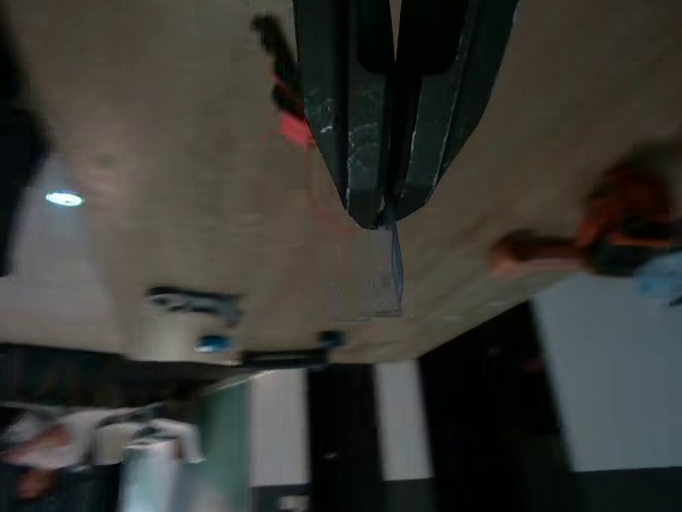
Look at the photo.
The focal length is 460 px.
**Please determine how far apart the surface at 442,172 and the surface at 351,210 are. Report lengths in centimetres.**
2.4 cm

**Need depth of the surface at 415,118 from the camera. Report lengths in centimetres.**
7.7 cm

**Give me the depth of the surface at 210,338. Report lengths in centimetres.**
83.5 cm

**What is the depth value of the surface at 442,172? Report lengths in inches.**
3.2 in

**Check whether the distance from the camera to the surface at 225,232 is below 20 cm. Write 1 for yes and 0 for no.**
0

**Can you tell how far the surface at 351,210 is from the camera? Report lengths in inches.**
3.9 in

